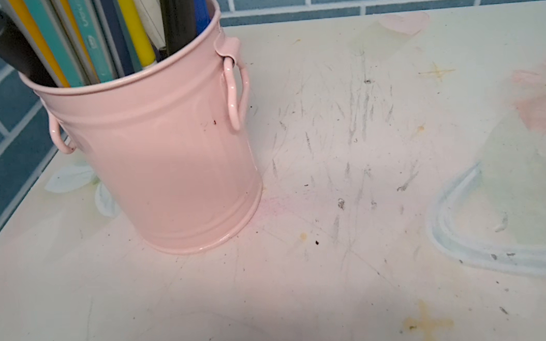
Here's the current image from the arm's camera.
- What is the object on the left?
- It is a pink metal bucket holding pens and pencils.
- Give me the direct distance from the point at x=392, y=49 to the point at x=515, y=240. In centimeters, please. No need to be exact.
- 21 cm
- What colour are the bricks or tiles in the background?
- Blue with pale lines
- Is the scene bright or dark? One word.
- Bright
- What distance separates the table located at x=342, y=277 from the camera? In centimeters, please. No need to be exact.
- 19 cm
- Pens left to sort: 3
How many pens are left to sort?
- There are 3 pens left to sort.
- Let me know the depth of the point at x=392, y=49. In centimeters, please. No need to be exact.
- 34 cm
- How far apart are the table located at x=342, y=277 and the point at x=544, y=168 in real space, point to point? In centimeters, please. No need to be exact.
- 15 cm
